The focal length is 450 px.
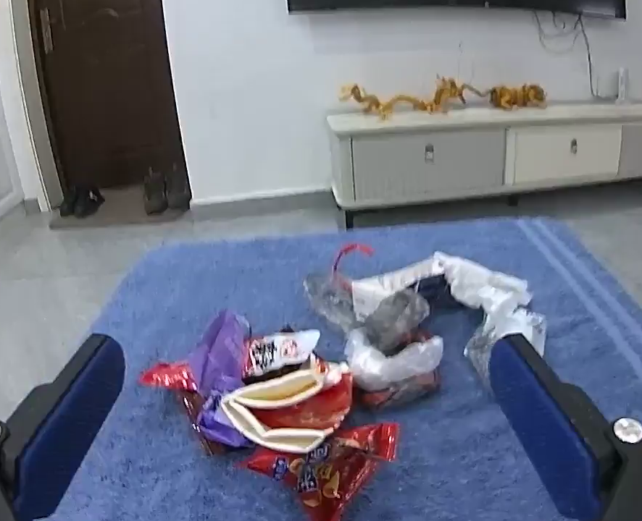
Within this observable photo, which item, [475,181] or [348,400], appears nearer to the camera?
[348,400]

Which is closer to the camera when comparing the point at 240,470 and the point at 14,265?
the point at 240,470

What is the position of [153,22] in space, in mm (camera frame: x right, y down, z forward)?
(-873, -1224, 1958)

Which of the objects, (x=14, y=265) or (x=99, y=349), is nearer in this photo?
(x=99, y=349)

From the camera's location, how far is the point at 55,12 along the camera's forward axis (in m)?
1.862

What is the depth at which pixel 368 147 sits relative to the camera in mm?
1475

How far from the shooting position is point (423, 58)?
5.278 feet

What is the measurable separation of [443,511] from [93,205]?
228.2 centimetres

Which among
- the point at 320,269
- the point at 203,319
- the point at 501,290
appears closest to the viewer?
the point at 501,290

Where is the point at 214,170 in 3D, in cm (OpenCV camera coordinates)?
(-44.3, -36.9, 178.3)

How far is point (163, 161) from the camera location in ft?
7.616

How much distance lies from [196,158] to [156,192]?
0.385 metres

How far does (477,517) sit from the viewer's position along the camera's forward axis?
238 mm

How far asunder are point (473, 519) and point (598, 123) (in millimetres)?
1785

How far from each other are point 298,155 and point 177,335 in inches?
56.30

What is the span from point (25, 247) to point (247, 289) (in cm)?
184.6

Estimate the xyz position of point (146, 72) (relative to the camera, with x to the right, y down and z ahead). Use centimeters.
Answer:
(-92.9, -98.0, 208.3)

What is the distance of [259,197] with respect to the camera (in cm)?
183.8

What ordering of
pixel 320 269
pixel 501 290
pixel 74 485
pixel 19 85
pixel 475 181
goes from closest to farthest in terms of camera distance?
pixel 74 485 → pixel 501 290 → pixel 320 269 → pixel 475 181 → pixel 19 85

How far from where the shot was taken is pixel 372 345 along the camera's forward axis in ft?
1.192

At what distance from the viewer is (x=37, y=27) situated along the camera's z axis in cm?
188.1

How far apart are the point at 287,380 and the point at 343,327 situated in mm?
156

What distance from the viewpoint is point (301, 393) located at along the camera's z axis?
0.865 ft
